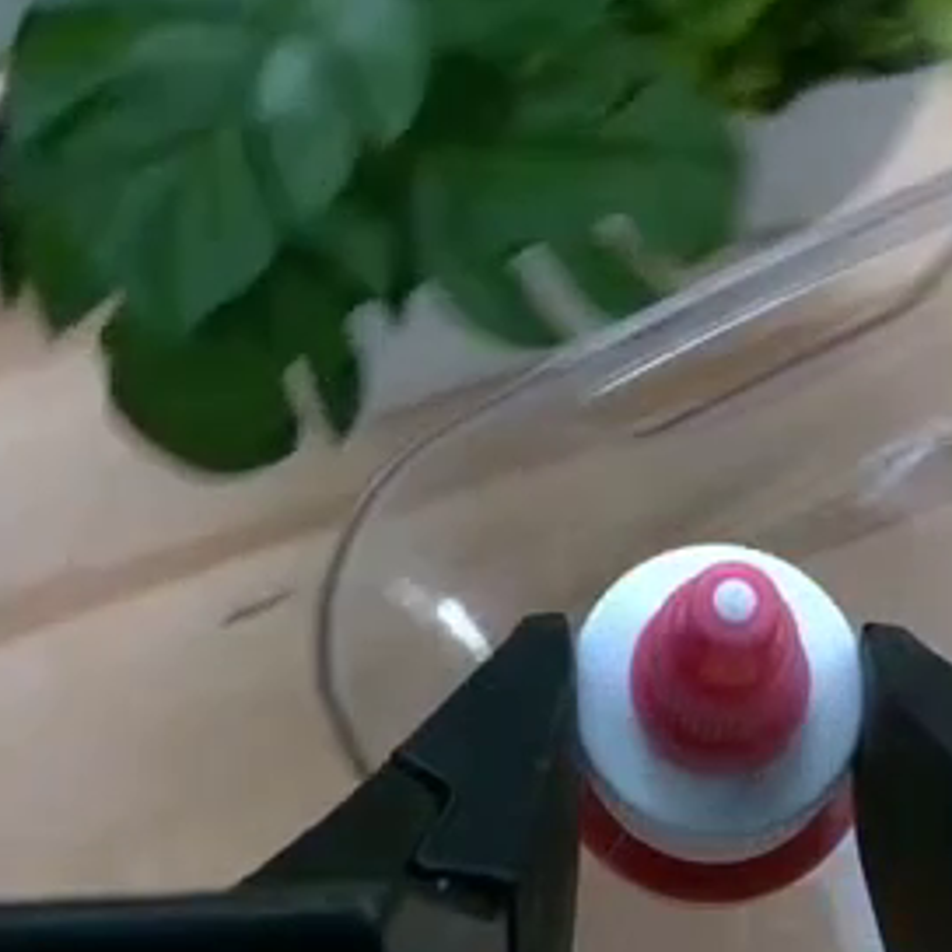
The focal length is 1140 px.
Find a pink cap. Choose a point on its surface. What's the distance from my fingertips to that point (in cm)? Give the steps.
Where the fingertips would meet: at (747, 688), depth ~ 11.0 cm
Pink cap: at (722, 677), depth ~ 8.9 cm
Ahead = object depth - fingertip depth = 8.9 - 11.0 = -2.1 cm
Right of the fingertips ~ -0.4 cm
Down from the fingertips ~ -0.4 cm
Straight-line distance = sqrt(ahead**2 + right**2 + down**2) = sqrt((-2.1)**2 + (-0.4)**2 + (-0.4)**2) = 2.2 cm
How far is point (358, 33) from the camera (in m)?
0.138
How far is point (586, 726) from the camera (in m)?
0.082
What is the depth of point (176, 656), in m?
0.239
